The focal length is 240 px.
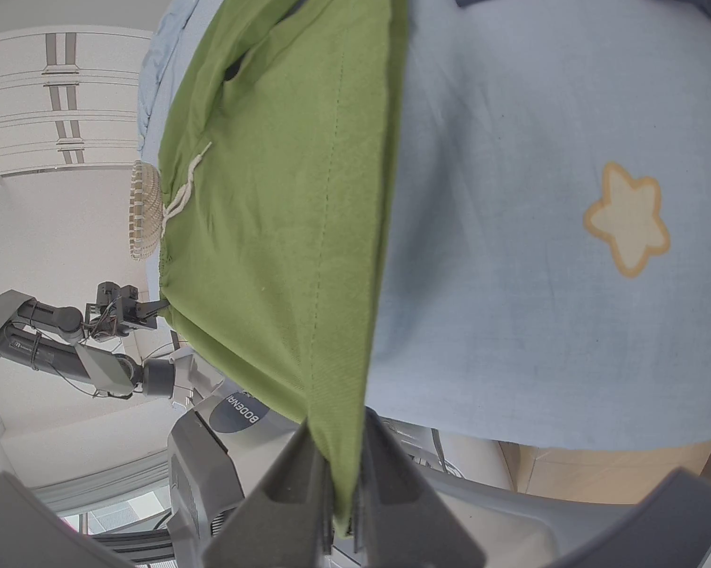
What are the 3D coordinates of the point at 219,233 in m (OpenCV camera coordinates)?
(-0.130, -0.049, 0.210)

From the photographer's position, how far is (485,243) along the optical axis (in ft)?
0.300

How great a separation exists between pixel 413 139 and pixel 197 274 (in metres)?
0.272

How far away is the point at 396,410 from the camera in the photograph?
5.66 inches

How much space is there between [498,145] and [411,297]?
0.250ft

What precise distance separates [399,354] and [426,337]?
0.073 ft

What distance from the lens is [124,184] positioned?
5.819 ft

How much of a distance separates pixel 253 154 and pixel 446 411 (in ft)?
0.736

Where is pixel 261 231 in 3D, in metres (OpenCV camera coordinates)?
(-0.069, -0.039, 0.172)

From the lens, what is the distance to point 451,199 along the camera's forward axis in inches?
3.83

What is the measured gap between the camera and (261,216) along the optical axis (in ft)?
0.561

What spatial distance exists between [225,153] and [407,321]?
0.732 feet

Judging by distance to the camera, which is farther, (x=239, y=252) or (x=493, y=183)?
(x=239, y=252)

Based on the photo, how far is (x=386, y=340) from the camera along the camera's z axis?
13.5cm

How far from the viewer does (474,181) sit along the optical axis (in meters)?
0.090

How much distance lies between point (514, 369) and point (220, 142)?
29.5cm

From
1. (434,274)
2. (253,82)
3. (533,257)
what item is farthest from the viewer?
(253,82)

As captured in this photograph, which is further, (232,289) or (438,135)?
(232,289)

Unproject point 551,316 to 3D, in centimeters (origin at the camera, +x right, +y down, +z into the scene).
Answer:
(7.4, 1.2, 7.9)

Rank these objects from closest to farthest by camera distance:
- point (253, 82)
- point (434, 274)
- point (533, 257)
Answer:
point (533, 257)
point (434, 274)
point (253, 82)

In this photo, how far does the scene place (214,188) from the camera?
0.216 meters

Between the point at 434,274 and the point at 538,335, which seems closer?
the point at 538,335

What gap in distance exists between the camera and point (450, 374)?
0.368 feet
